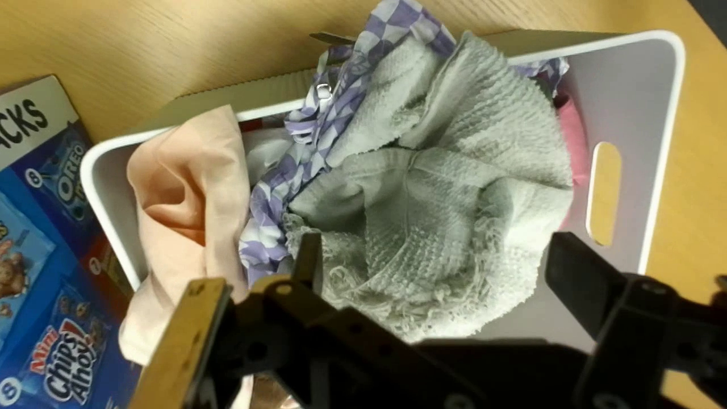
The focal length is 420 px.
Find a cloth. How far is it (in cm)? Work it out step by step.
Position in the image: (435, 212)
Opposite edges: (378, 149), (537, 269)
Size in the image = sqrt((537 - 378)**2 + (269 - 149)**2) = 199 px
Physical size ~ 11.7 cm
Depth = focal length * physical size / size in the image = 420 * 11.7 / 199 = 24.7 cm
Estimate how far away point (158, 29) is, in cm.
35.4
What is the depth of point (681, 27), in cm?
43.7
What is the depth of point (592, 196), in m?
0.391
